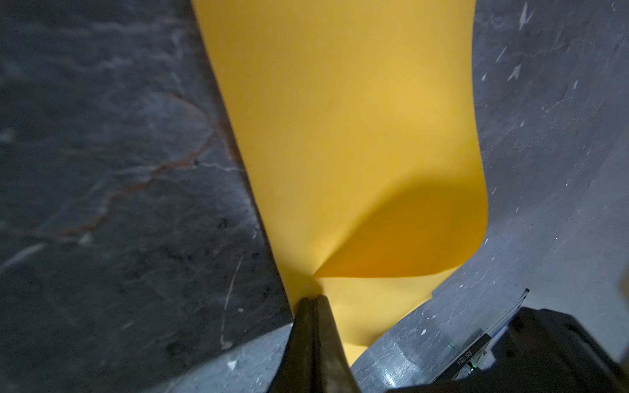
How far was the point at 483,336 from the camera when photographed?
40.7cm

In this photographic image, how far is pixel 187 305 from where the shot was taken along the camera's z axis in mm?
66

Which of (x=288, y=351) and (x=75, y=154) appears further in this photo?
(x=288, y=351)

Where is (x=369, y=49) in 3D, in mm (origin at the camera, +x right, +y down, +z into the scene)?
(16, -37, 64)

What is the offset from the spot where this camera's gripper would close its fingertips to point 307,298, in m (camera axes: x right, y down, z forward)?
(-0.002, -0.008, -0.004)

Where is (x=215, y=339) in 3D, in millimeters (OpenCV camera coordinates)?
(-34, 50, 77)

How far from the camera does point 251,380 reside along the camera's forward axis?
0.314ft

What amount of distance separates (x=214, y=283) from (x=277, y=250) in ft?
0.070

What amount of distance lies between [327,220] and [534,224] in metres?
0.339

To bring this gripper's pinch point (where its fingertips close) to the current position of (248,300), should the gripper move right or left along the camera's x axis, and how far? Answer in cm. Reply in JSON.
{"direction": "left", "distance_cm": 2.2}

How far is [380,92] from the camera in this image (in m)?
0.071

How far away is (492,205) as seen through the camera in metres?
0.172

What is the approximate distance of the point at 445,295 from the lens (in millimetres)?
195

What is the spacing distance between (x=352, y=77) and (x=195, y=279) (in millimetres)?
72

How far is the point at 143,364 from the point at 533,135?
0.819 feet

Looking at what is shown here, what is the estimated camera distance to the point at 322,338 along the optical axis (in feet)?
0.225

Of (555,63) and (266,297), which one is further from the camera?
(555,63)

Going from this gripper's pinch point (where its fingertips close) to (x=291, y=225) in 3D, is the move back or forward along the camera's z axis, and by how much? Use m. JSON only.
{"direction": "back", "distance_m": 0.020}

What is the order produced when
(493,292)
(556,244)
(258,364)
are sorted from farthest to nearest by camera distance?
(556,244) → (493,292) → (258,364)

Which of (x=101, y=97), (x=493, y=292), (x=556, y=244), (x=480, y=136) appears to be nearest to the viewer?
(x=101, y=97)

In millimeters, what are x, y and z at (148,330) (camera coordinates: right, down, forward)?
(-47, 38, 63)

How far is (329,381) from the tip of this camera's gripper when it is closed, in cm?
3.9

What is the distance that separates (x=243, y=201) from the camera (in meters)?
0.063

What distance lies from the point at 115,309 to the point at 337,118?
77 millimetres

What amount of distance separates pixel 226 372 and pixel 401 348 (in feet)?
0.522

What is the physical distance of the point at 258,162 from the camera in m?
0.061

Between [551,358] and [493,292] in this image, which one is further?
[493,292]
